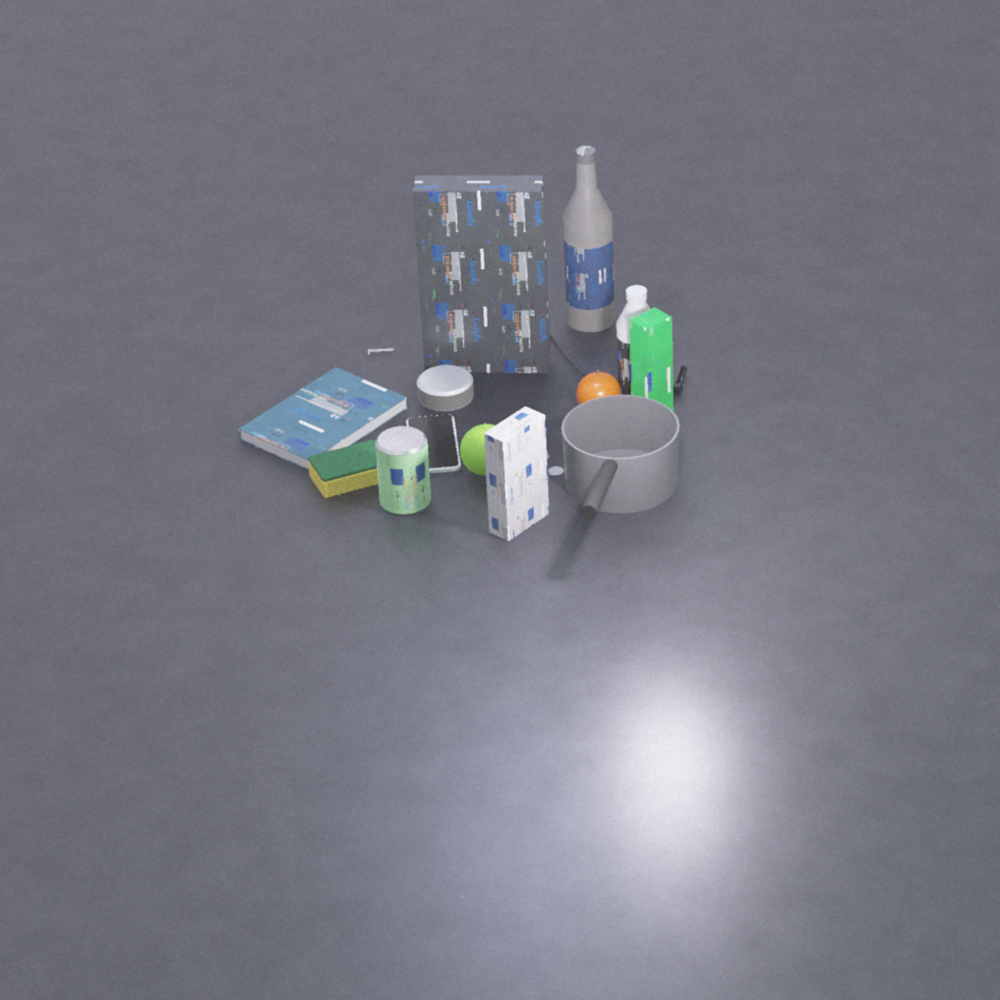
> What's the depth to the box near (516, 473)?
4.4 m
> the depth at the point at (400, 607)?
4.4 m
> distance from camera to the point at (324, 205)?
5.3 m
